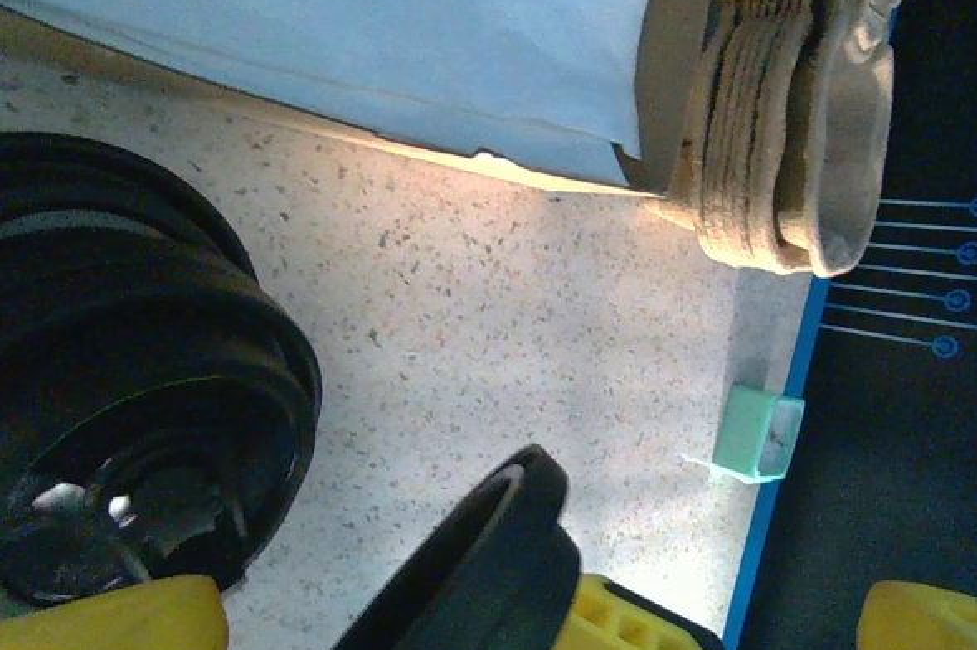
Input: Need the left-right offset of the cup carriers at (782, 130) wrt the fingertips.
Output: Right: 9.1 cm
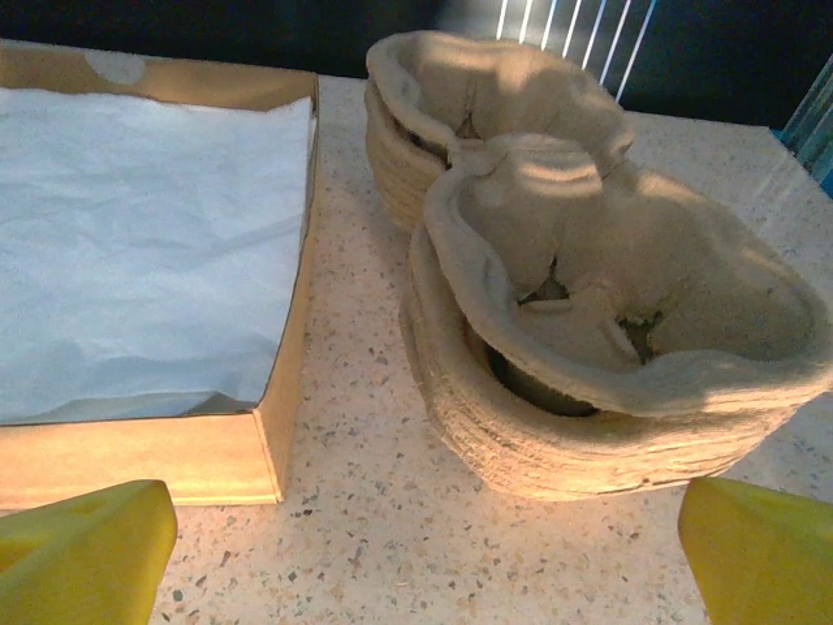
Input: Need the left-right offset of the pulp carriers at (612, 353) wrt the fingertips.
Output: Right: 6.4 cm
